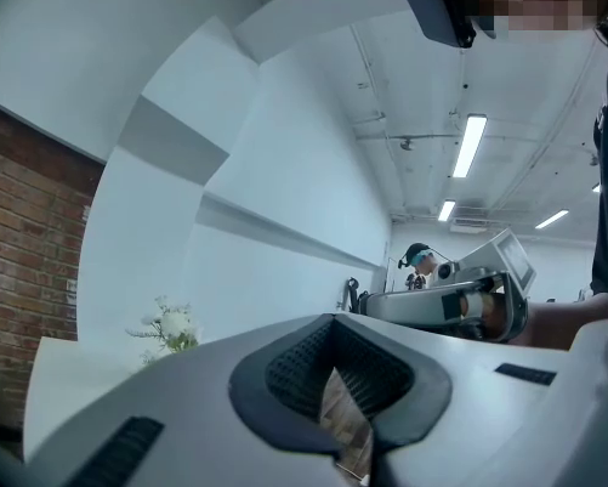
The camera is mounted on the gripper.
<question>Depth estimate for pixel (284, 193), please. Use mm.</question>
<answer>1156 millimeters</answer>
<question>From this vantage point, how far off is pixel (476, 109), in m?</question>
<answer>1.17 meters</answer>
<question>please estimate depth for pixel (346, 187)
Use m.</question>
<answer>1.94 meters</answer>
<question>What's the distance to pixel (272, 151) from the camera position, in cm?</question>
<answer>102 centimeters</answer>
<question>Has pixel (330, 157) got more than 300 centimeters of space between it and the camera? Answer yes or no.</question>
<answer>no</answer>
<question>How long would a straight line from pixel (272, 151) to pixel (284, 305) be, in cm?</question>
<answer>116 centimeters</answer>
